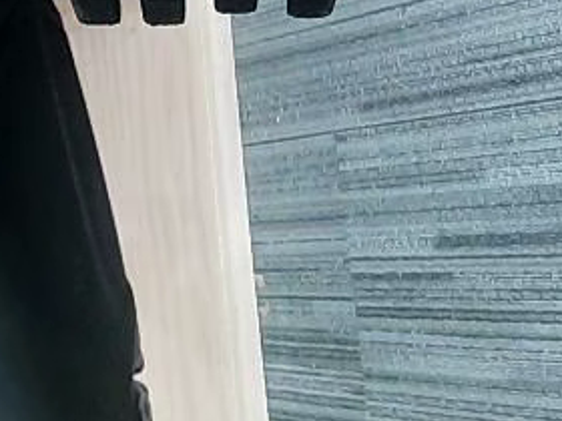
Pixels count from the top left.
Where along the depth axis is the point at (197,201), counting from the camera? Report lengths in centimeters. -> 70.3 cm
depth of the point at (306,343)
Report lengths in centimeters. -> 71.5 cm
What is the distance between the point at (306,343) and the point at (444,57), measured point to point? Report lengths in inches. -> 13.6 in
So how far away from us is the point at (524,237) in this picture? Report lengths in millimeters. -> 597 mm
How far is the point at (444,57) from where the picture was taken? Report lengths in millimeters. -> 614 mm
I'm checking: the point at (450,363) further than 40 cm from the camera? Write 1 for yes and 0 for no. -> 1
